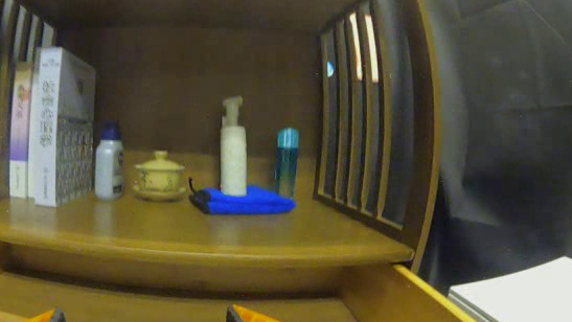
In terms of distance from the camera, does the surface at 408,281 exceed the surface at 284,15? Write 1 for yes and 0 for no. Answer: 0
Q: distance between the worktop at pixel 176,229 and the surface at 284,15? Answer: 45.2 centimeters
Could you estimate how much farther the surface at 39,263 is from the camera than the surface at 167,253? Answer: 7.7 centimeters
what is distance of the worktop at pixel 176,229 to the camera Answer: 35.9 centimeters
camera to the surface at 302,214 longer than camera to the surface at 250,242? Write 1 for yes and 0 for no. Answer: 1
